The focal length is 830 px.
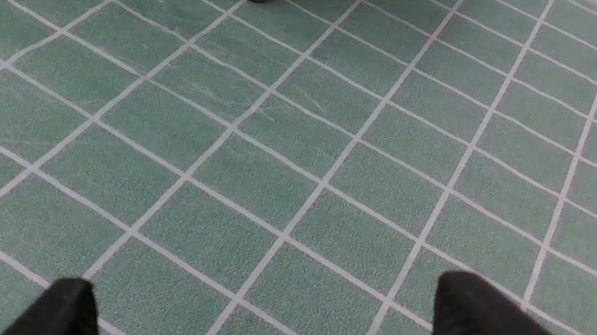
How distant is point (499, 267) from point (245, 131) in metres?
0.125

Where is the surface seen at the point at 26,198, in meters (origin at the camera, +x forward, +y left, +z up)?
(0.314, 0.104, -0.012)

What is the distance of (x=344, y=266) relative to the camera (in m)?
0.340

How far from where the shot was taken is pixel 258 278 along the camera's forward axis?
32.2 cm

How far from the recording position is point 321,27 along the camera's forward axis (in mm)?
459

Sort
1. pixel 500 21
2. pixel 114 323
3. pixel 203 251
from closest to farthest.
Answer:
pixel 114 323, pixel 203 251, pixel 500 21

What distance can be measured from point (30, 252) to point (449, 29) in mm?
296

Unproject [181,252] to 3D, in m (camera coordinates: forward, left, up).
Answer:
(0.319, 0.045, -0.033)

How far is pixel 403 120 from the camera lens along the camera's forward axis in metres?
0.421

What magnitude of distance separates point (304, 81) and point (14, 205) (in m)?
0.165

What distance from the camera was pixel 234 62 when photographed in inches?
16.24

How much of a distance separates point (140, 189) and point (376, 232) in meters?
0.101

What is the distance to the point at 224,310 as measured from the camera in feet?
1.006

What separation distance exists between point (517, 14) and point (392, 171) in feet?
0.661

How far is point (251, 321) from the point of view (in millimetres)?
307

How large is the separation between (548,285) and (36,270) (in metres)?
0.213

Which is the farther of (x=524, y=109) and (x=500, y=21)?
(x=500, y=21)

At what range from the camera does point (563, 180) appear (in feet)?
1.395

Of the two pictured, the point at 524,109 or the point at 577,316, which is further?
the point at 524,109

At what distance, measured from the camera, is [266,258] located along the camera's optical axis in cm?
33.0

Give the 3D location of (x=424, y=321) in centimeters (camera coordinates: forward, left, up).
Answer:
(33.2, -4.8, -6.0)

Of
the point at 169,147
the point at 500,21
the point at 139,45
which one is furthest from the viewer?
the point at 500,21
